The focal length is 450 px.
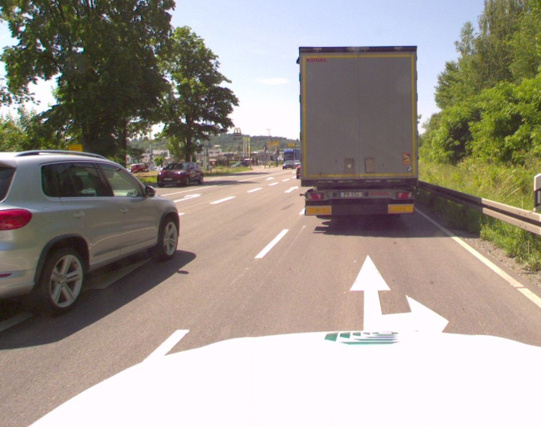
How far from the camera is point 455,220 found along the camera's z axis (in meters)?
9.96

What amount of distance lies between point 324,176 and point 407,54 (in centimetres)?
315

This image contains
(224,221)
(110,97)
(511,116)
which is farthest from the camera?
(110,97)

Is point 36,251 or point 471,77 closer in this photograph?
point 36,251

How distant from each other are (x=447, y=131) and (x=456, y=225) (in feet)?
64.7

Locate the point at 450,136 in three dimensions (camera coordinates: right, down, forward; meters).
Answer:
(11.63, -4.78, 27.10)

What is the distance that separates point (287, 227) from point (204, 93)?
1747 inches

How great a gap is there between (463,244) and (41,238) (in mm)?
6292

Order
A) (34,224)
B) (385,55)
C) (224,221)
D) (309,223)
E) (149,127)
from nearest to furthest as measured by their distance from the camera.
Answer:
(34,224) → (385,55) → (309,223) → (224,221) → (149,127)

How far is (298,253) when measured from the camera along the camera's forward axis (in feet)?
25.7

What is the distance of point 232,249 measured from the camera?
8365 millimetres

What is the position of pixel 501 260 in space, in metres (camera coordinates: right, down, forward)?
(3.50, 0.73, 6.44)

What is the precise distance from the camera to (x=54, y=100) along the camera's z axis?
3650 centimetres

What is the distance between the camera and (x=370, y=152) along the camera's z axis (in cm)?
955

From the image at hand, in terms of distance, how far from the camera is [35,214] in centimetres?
480

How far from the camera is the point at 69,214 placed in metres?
5.29

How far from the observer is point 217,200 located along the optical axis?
18415 millimetres

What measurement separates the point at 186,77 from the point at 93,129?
941 inches

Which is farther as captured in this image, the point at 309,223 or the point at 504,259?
the point at 309,223

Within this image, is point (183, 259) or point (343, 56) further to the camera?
point (343, 56)

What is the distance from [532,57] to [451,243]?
1761 cm

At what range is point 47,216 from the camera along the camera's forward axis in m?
5.03

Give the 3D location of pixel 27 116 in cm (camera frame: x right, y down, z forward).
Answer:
(-1870, -789, 3979)
